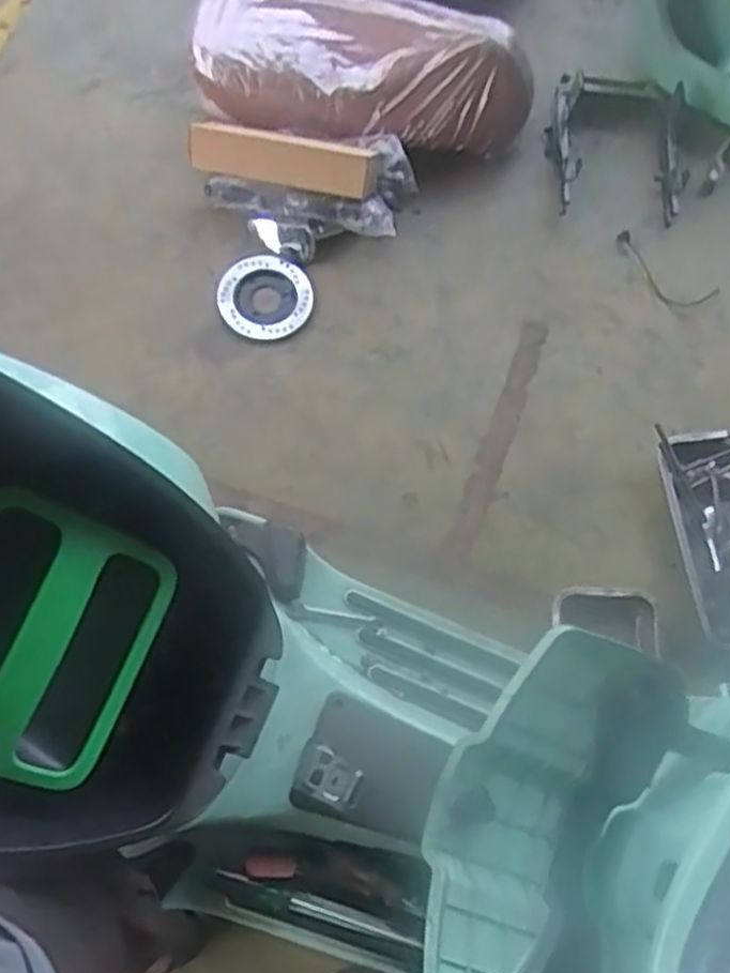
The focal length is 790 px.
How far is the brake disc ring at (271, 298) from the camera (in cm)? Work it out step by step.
Edges: (215, 298), (314, 298)
True size ≈ 17.8 cm
Apparent size = 314 - 215 = 99 px
Distance from the camera = focal length * true size / apparent size = 790 * 17.8 / 99 = 142.0 cm
